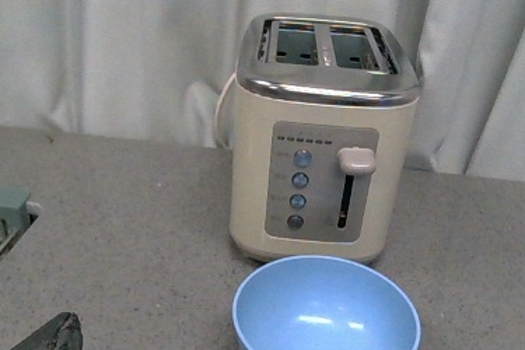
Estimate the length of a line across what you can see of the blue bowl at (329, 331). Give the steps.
Actual size ≈ 13.0 cm
Opposite edges: (237, 333), (419, 333)
Apparent size = 419 − 237 = 182 px
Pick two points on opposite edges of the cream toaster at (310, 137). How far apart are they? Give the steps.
Actual size ≈ 14.9 cm
Opposite edges: (229, 136), (407, 139)
Apparent size = √((407 − 229)² + (139 − 136)²) = 178 px
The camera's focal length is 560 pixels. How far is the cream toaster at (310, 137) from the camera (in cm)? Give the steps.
Depth = focal length × actual size / apparent size = 560 × 14.9 / 178 = 46.9 cm
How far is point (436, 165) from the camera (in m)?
0.717
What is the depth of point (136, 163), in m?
0.707
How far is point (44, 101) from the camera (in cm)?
75.4
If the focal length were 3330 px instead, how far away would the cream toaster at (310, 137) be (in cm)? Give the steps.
Depth = focal length × actual size / apparent size = 3330 × 14.9 / 178 = 278.7 cm
